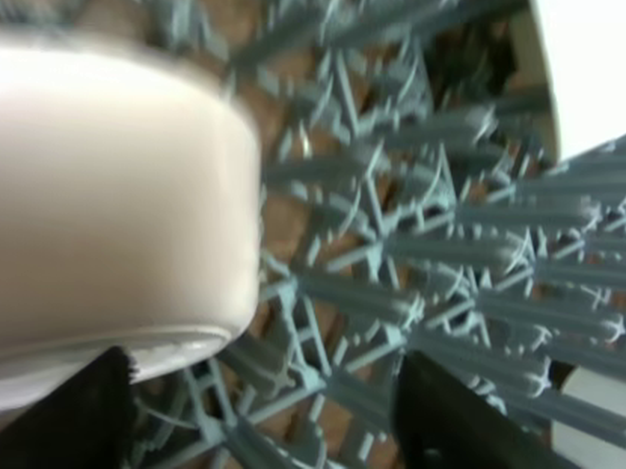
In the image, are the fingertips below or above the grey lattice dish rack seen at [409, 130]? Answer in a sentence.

In the image, the fingertips are below the grey lattice dish rack seen at [409, 130].

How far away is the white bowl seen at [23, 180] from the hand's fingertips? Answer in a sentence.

Distance from the claw tips to the white bowl seen at [23, 180] is estimated at 60 mm.

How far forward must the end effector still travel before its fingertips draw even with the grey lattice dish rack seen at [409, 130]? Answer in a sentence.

The approach depth from the fingertips to the grey lattice dish rack seen at [409, 130] is about 143 mm.

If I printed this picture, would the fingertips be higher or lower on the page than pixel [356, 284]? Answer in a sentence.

The fingertips are lower in the picture.

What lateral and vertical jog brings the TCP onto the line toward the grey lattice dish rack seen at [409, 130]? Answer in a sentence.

For the TCP to aim directly at the grey lattice dish rack seen at [409, 130], the required in-plane correction is 66 mm right and 6 mm up.

